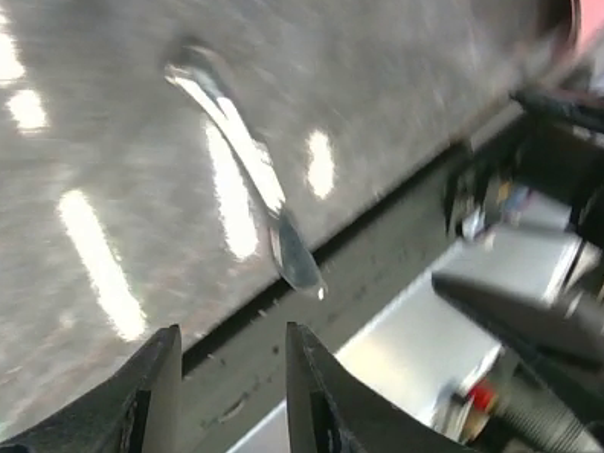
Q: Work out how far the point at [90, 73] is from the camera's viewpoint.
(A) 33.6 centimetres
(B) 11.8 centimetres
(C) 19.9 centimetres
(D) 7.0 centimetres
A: C
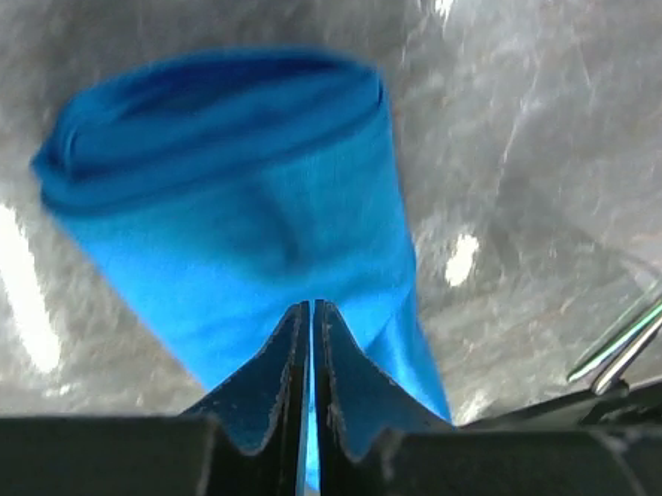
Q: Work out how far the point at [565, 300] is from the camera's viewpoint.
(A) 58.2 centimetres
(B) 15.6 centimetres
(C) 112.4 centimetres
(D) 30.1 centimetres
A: D
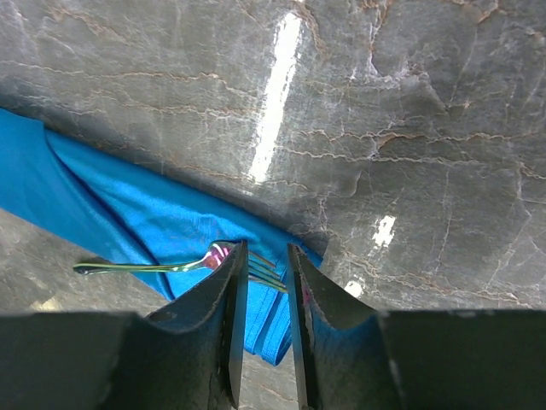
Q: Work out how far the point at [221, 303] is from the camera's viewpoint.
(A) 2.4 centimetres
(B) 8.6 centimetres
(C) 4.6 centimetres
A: B
